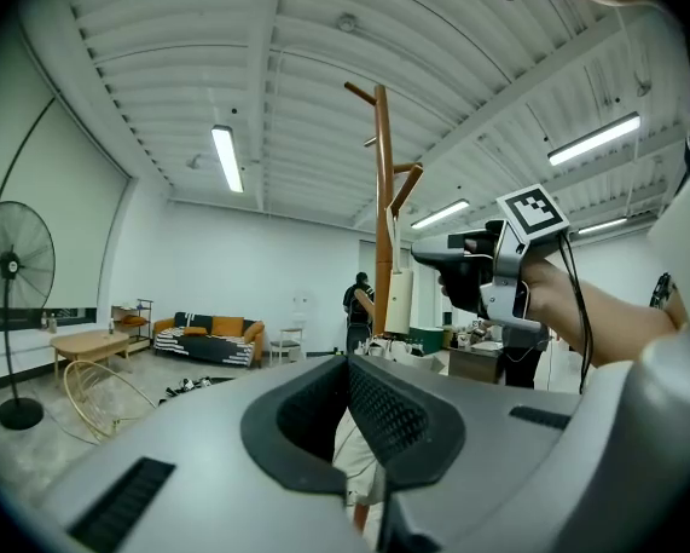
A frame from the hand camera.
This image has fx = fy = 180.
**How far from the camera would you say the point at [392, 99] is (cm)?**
173.5 centimeters

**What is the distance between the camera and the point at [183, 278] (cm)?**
384.2 centimeters

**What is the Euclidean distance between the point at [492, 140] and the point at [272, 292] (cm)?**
563.2 centimeters

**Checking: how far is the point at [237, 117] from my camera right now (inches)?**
75.1 inches

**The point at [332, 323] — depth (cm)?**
496.7 centimeters

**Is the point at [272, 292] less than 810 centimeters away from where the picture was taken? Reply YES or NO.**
YES

